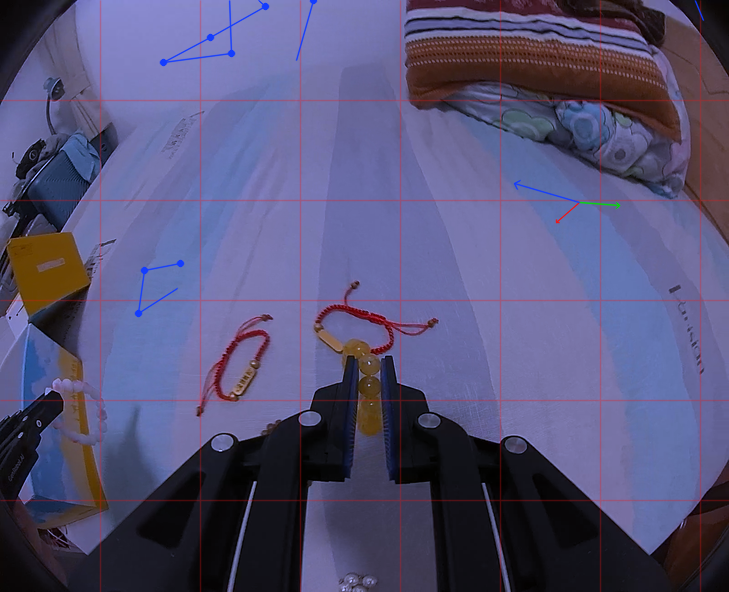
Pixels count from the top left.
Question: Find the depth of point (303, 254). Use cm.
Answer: about 31.2 cm

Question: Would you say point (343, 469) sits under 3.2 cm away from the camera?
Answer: no

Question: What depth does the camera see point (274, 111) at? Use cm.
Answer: about 59.6 cm

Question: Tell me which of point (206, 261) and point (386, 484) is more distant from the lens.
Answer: point (206, 261)

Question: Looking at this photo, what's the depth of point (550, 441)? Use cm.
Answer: about 18.0 cm

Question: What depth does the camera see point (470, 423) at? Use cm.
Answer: about 19.9 cm

